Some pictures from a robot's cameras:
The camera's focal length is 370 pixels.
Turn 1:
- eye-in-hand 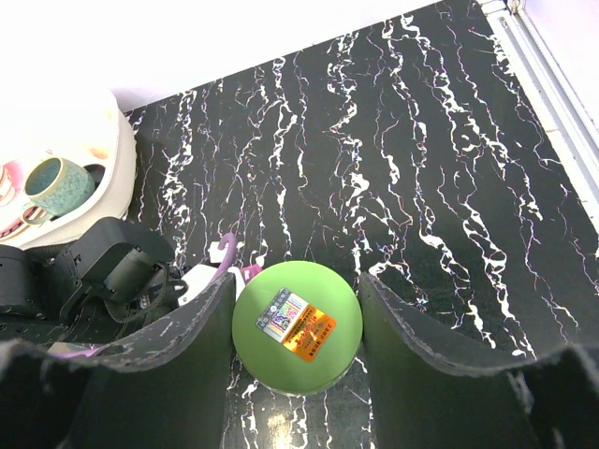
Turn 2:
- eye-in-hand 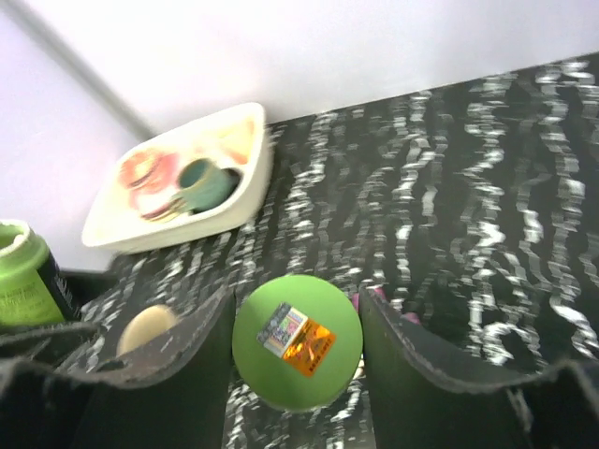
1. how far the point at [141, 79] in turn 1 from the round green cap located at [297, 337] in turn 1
Around 31.9 inches
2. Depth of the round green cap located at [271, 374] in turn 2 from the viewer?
Around 5.0 inches
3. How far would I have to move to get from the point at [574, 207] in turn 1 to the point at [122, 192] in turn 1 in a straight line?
Around 27.2 inches
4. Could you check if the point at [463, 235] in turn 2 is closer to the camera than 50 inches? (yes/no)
Yes
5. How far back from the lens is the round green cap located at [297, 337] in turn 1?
Around 5.1 inches
